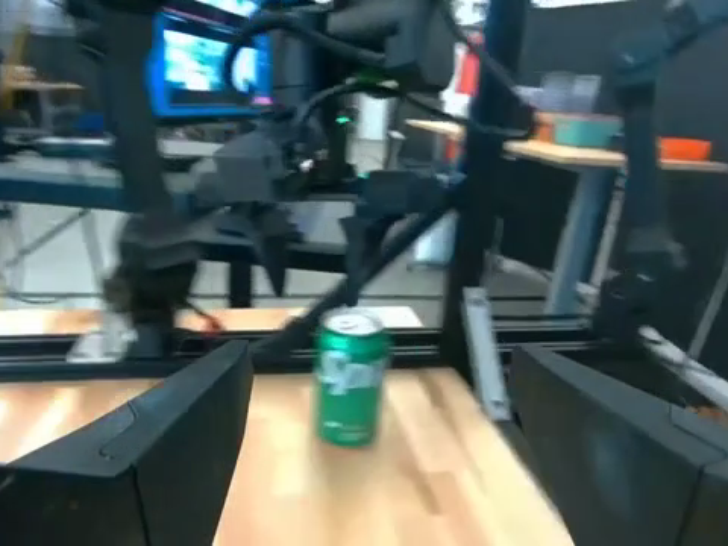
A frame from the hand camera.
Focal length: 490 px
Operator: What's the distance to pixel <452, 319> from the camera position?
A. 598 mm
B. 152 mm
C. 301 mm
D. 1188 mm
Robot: A.
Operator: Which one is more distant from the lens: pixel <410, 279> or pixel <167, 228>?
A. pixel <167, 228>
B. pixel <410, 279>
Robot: B.
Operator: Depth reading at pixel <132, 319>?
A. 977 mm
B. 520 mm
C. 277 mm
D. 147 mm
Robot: B.
